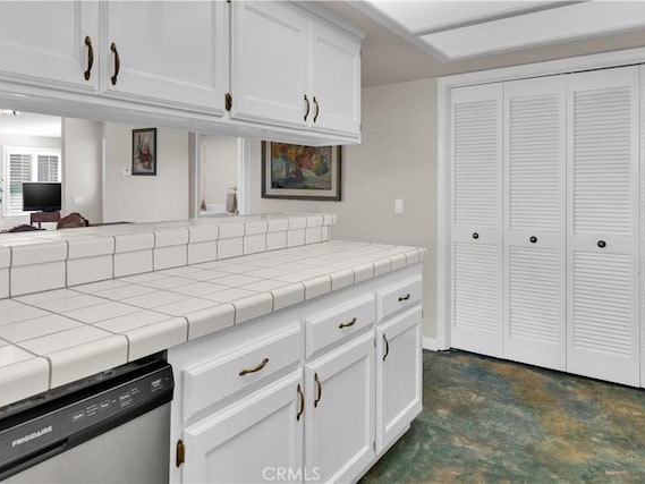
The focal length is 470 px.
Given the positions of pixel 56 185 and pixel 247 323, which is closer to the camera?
pixel 247 323

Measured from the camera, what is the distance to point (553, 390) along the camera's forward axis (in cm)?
284

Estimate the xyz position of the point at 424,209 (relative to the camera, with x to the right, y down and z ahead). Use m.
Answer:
(0.77, -0.25, 3.55)

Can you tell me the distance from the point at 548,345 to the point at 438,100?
187 cm

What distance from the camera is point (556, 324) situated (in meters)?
3.13

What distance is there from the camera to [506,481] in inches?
76.8

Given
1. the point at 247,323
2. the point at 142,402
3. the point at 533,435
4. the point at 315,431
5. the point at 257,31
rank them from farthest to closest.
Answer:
the point at 533,435 → the point at 257,31 → the point at 315,431 → the point at 247,323 → the point at 142,402

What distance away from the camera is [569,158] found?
301 centimetres

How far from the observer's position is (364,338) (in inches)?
71.7

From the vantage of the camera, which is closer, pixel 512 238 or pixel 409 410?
pixel 409 410

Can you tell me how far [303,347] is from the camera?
1.51 meters

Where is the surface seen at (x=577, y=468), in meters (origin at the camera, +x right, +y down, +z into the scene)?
(1.11, 0.98, 2.03)

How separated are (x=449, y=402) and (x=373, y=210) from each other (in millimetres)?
1656

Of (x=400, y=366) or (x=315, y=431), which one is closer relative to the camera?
(x=315, y=431)

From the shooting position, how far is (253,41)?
1.91m

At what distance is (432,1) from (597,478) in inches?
87.2

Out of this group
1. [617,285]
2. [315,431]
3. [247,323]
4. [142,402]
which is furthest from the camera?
[617,285]

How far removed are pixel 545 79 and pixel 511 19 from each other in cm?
79

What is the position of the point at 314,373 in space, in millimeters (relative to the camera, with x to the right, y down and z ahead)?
(-25, 430, 1549)

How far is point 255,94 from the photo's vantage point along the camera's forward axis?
6.36ft

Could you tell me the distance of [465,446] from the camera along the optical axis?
7.31ft

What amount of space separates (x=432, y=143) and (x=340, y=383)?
2290 millimetres

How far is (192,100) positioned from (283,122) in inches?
20.4
